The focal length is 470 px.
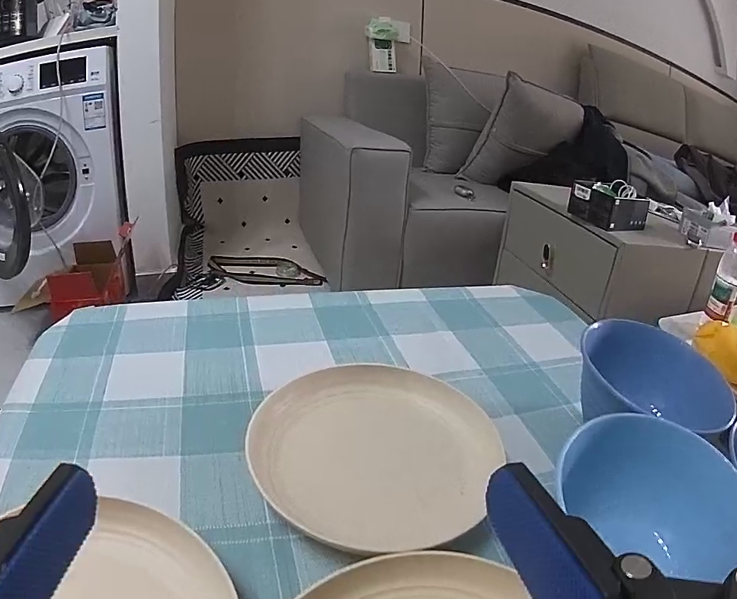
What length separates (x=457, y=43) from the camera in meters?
1.888

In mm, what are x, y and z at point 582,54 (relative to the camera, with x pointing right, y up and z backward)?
(1187, 1297, -2062)

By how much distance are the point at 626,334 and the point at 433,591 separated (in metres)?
0.322

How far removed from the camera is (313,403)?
39.7cm

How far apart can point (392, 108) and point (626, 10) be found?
5.579 feet

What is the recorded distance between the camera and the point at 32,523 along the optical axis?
0.211 ft

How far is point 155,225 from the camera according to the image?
1387 millimetres

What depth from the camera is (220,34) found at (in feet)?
5.293

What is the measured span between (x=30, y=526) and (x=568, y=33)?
8.725 ft

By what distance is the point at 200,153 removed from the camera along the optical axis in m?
1.784

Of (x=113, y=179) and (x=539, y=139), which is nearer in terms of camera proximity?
(x=113, y=179)

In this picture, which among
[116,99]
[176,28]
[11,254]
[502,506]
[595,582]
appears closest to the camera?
[595,582]

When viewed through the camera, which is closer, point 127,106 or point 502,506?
point 502,506

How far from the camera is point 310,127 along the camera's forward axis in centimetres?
165.7

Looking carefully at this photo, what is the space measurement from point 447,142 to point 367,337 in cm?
145.3

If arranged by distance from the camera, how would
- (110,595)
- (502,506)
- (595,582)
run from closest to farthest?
1. (595,582)
2. (502,506)
3. (110,595)

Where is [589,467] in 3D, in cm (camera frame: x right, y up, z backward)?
(15.7, -11.1, -28.3)

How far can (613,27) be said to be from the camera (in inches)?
80.54

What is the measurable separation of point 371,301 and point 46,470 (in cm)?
41.9

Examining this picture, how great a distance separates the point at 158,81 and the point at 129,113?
13.1 cm

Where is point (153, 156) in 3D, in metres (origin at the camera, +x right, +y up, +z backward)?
(-0.644, 0.453, -1.283)

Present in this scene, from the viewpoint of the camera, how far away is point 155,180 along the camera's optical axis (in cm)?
132.0

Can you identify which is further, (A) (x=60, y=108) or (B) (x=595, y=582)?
(A) (x=60, y=108)
